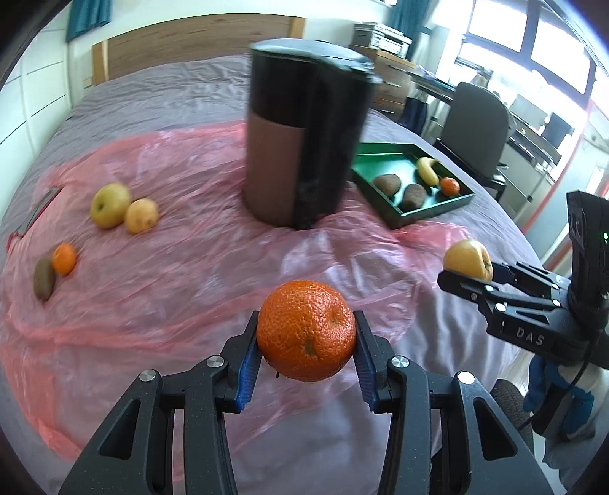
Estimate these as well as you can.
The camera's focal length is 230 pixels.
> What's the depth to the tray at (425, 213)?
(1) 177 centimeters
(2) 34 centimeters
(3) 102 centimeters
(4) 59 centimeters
2
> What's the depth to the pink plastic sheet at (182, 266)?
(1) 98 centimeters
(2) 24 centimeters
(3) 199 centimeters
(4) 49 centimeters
2
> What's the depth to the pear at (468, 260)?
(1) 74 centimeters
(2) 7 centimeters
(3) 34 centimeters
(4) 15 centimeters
4
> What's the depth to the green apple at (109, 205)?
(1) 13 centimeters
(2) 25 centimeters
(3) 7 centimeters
2
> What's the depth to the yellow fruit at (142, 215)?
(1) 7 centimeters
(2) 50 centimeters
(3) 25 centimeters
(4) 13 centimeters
3
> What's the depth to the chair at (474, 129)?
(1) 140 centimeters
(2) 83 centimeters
2
